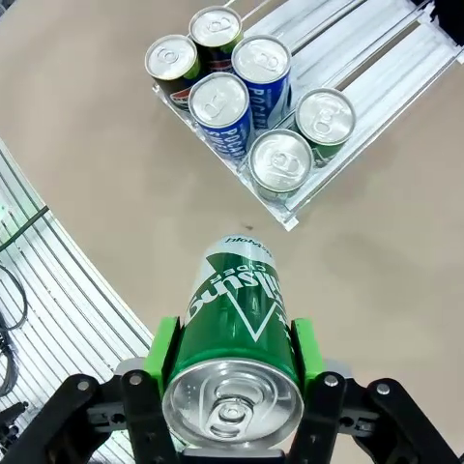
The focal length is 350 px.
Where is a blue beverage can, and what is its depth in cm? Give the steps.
Pixel: (219, 106)
Opposite edges: (203, 130), (249, 102)
Apparent span = √((249 - 203)² + (130 - 102)²) = 54 px
Actual span ≈ 4.5 cm
Depth = focal length · actual span / apparent span = 350 · 4.5 / 54 = 29.2 cm
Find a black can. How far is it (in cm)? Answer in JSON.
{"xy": [172, 58], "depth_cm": 29.9}
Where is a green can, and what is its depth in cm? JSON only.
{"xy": [324, 111], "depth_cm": 26.8}
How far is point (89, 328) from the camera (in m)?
0.592
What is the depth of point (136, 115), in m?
0.435
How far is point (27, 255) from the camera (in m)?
0.605
